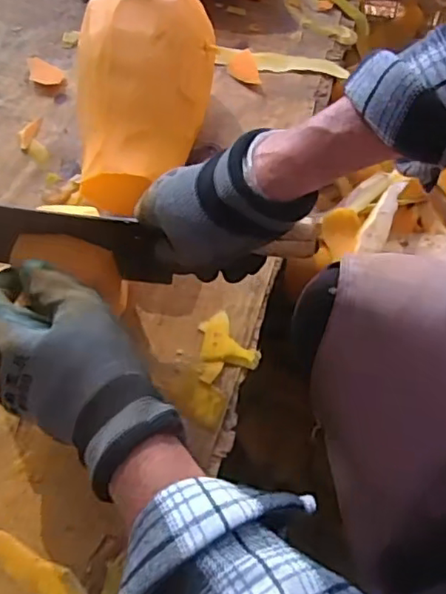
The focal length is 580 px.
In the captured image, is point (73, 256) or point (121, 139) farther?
point (121, 139)

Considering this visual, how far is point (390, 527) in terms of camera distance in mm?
440

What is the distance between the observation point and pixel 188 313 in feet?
1.643

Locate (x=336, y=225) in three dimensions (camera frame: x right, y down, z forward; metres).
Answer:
(0.114, -0.073, 0.579)

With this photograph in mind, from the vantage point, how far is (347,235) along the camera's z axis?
578mm

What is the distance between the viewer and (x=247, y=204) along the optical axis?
328 mm

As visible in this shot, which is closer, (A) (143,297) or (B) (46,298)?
(B) (46,298)

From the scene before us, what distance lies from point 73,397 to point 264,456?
16.04 inches

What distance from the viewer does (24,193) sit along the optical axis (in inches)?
22.34

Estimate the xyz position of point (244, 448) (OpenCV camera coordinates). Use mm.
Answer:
(26, 163, 702)

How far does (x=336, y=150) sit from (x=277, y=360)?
0.440 m

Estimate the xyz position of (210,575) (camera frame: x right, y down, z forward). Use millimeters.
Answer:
(-4, 121, 291)

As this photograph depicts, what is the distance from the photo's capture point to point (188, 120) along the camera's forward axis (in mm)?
497

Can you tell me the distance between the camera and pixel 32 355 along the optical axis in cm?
34.3

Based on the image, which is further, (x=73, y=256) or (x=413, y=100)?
(x=73, y=256)

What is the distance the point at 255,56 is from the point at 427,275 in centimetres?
36.3

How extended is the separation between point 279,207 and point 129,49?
24.5 cm

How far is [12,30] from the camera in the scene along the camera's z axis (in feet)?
2.184

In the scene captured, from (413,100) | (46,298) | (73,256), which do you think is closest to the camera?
(413,100)

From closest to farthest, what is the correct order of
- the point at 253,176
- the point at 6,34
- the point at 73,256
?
the point at 253,176 → the point at 73,256 → the point at 6,34

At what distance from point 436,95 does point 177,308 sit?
0.288 meters

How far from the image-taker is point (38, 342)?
13.51 inches

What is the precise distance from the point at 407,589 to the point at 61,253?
33.7 cm
